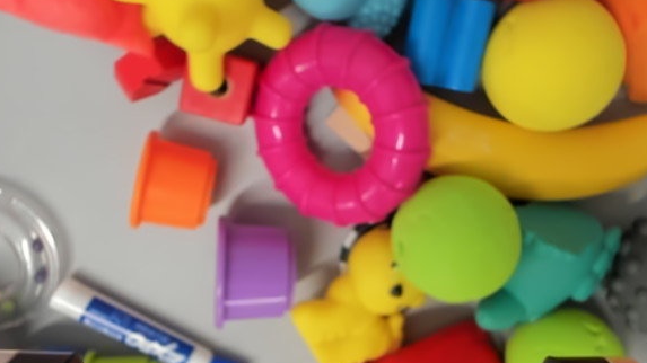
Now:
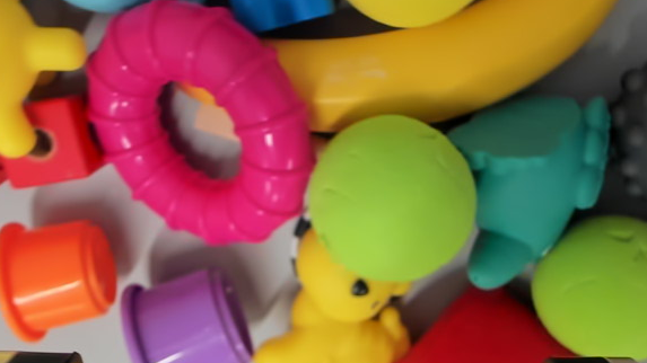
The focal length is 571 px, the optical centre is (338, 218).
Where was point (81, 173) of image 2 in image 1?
[237, 121]
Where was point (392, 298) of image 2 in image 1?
[406, 308]
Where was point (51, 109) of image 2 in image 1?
[241, 67]
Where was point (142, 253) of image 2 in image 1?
[231, 193]
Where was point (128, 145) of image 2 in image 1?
[274, 115]
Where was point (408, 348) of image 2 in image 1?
[398, 348]
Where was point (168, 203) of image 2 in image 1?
[285, 170]
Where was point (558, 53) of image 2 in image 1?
[605, 187]
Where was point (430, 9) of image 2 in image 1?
[541, 122]
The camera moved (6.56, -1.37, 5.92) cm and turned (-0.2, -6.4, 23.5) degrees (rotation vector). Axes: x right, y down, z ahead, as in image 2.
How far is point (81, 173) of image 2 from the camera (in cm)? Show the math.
In image 1: (237, 121)
Lens distortion: small
Without the rotation = (237, 121) rotated by (0.2, 6.4, -23.5) degrees = (270, 155)
Shift in x = 270 - 81 = 189 px
Pixels from centre = 270 - 338 = -68 px
Depth = (focal length * move right - pixels from centre * move ahead) / shift = (571 * 6.56 - (-68) * 5.92) / 189 = (3745.76 - (-402.56)) / 189 = 4148.32 / 189 = 21.9 cm
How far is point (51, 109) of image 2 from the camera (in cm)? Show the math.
In image 1: (241, 67)
Lens distortion: small
Without the rotation = (241, 67) rotated by (0.2, 6.4, -23.5) degrees = (252, 105)
Shift in x = 252 - 51 = 201 px
Pixels from centre = 252 - 338 = -86 px
Depth = (focal length * move right - pixels from centre * move ahead) / shift = (571 * 6.56 - (-86) * 5.92) / 201 = (3745.76 - (-509.12)) / 201 = 4254.88 / 201 = 21.2 cm
